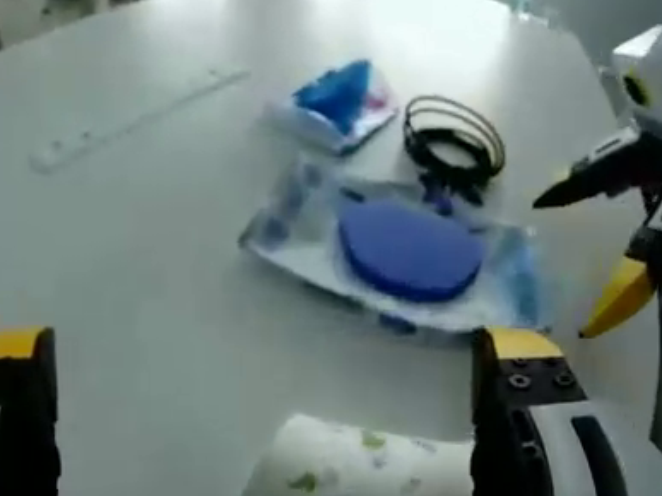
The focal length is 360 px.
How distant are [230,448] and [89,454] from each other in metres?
0.07

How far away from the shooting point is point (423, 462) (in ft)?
0.38

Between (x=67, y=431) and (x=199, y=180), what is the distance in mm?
215

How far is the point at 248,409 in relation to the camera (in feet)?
0.57

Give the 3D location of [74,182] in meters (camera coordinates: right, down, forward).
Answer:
(-0.220, -0.050, 0.253)

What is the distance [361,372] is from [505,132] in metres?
0.35

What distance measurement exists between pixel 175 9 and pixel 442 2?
0.88m

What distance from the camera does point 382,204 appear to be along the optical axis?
0.28m

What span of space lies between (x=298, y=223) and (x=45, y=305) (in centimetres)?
18.3

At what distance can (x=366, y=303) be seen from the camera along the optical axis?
212 millimetres

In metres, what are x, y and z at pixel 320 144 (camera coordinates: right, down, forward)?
(-0.008, -0.095, 0.325)

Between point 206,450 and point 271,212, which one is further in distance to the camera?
point 271,212

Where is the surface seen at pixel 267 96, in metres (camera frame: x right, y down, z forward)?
(-0.069, -0.172, 0.383)

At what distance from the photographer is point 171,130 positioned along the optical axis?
318mm

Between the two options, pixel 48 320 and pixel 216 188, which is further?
pixel 216 188

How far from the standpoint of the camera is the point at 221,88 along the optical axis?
15.21 inches

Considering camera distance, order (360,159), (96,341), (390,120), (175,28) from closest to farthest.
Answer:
(96,341), (360,159), (390,120), (175,28)

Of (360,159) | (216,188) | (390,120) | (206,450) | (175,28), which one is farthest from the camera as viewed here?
(175,28)

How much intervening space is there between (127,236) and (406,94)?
37.0 centimetres

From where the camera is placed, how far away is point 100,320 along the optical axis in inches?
7.29

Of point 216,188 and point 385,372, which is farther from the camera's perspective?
point 216,188

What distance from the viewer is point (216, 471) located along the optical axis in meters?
0.15

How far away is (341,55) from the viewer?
500 mm
